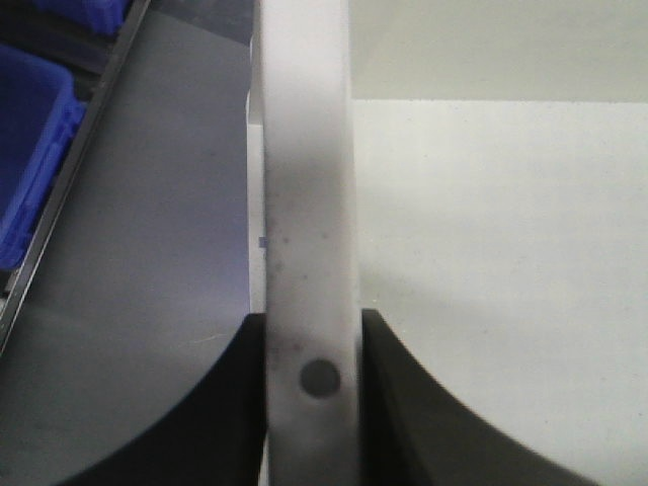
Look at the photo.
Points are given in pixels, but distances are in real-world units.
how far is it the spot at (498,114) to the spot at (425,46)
0.087 m
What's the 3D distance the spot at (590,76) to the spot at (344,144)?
0.273 m
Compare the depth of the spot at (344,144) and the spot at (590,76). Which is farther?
the spot at (590,76)
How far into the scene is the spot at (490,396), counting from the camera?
0.281 m
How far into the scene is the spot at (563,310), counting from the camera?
0.311 m
